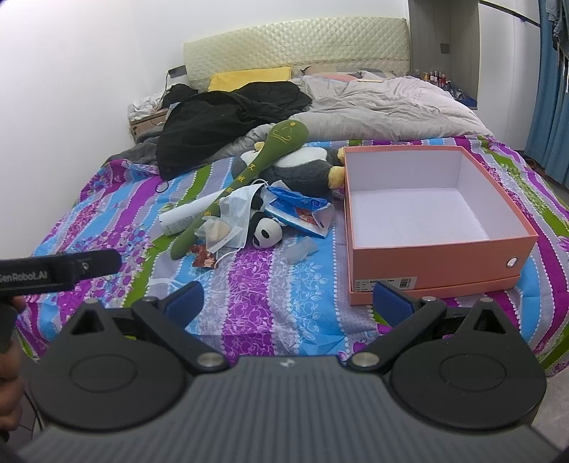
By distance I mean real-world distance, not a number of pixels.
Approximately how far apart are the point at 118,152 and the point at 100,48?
859 mm

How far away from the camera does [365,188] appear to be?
0.634m

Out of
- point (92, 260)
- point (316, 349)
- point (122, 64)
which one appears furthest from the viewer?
point (122, 64)

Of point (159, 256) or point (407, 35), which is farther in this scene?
point (407, 35)

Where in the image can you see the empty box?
[441,262]

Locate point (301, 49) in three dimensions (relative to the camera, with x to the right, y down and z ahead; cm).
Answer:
(10.7, -132.7, 173.1)

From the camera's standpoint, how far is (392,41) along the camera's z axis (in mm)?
1606

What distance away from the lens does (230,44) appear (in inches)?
67.88

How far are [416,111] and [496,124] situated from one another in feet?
4.545

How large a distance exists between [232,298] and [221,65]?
201.5 cm

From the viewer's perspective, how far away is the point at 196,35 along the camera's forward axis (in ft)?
5.631

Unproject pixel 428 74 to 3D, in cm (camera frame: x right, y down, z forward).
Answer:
(115.9, -121.4, 170.4)

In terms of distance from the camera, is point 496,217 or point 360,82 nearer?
point 496,217

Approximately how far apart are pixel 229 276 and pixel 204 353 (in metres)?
0.409

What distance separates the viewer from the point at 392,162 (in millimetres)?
583

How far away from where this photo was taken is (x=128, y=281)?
1.542ft

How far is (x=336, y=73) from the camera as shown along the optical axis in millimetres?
1344

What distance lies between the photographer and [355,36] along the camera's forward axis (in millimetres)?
1625
